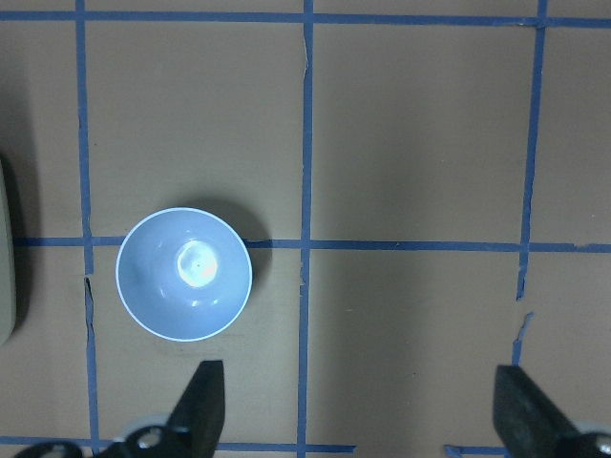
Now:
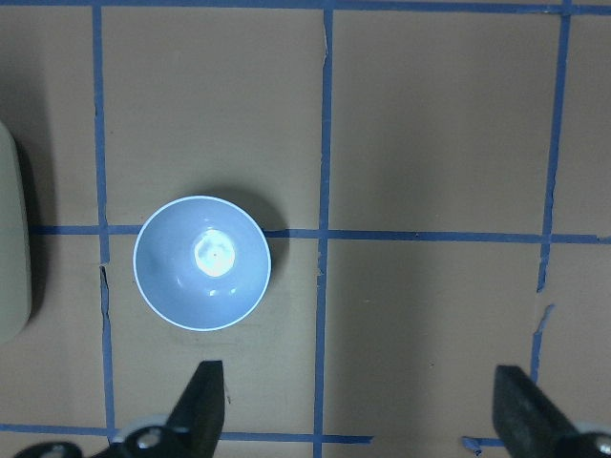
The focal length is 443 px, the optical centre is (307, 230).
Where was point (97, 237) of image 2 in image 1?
[82, 248]
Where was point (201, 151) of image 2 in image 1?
[184, 163]
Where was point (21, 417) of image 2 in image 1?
[5, 429]
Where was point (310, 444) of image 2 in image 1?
[294, 453]
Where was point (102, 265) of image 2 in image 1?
[86, 277]
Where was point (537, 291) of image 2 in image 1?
[517, 299]
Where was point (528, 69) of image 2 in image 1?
[504, 81]
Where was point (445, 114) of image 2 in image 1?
[424, 125]
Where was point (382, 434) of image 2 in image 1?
[366, 443]
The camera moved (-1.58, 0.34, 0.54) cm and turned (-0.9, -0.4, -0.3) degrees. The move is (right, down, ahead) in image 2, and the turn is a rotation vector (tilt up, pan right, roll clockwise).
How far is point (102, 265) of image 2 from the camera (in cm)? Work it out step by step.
In image 1: (86, 277)
Lens distortion: small
With the camera's turn undone = (86, 277) rotated by (0.9, 0.4, 0.3) degrees = (90, 269)
Parallax in x = 90 − 102 = -12 px
Pixels from centre = 90 − 307 = -217 px
Depth = (focal length × move right − pixels from centre × move ahead) ÷ parallax = (443 × (-1.58) − (-217) × 0.54) ÷ (-12) = (-699.94 − (-117.18)) ÷ (-12) = -582.76 ÷ (-12) = 48.6 cm
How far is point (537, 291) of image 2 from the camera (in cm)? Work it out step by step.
In image 1: (517, 299)
Lens distortion: small
With the camera's turn undone = (517, 299) rotated by (0.9, 0.4, 0.3) degrees = (520, 293)
Parallax in x = 520 − 537 = -17 px
Pixels from centre = 520 − 307 = 213 px
Depth = (focal length × move right − pixels from centre × move ahead) ÷ parallax = (443 × (-1.58) − 213 × 0.54) ÷ (-17) = (-699.94 − 115.02) ÷ (-17) = -814.96 ÷ (-17) = 47.9 cm
